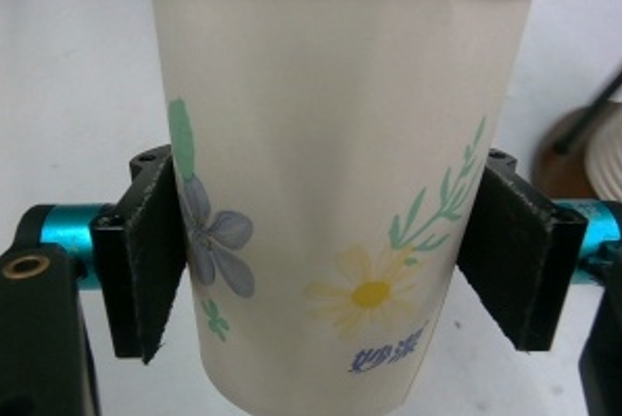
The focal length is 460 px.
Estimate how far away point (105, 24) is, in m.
0.269
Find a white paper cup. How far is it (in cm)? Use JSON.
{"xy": [339, 51], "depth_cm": 5.1}
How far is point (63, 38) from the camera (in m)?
0.263
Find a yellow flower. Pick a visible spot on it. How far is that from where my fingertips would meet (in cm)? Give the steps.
Where the fingertips would meet: pixel (317, 226), depth: about 11.2 cm
Yellow flower: pixel (368, 302), depth: about 6.8 cm
Ahead = object depth - fingertip depth = 6.8 - 11.2 = -4.4 cm
Right of the fingertips: about 0.4 cm
Down from the fingertips: about 0.9 cm
Total distance = sqrt(ahead^2 + right^2 + down^2) = sqrt((-4.4)^2 + 0.4^2 + 0.9^2) = 4.5 cm
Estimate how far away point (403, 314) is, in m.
0.072
